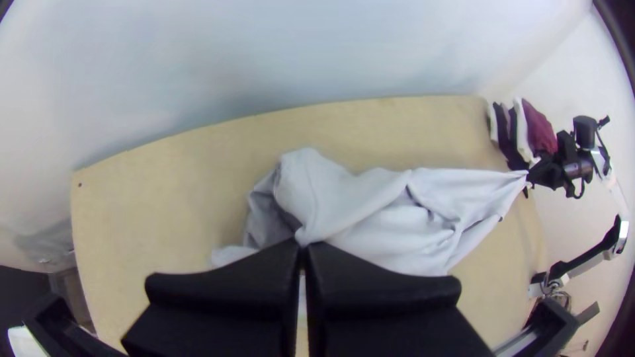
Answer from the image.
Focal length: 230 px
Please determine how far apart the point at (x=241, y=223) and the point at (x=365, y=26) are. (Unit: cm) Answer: 34.2 cm.
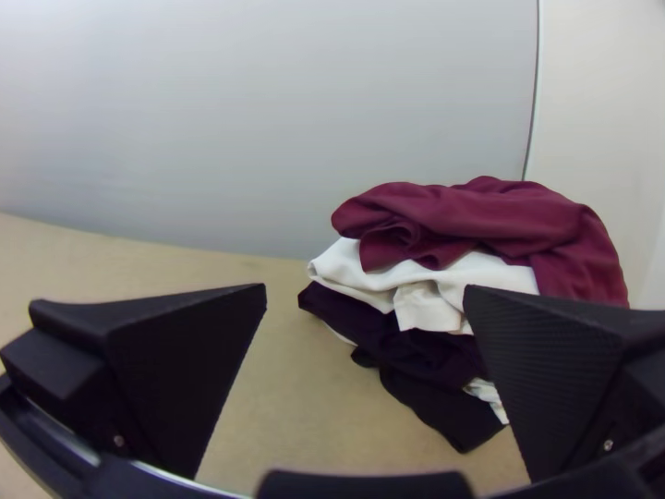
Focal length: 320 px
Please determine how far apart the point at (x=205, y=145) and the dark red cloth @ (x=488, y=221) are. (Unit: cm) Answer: 51.7 cm.
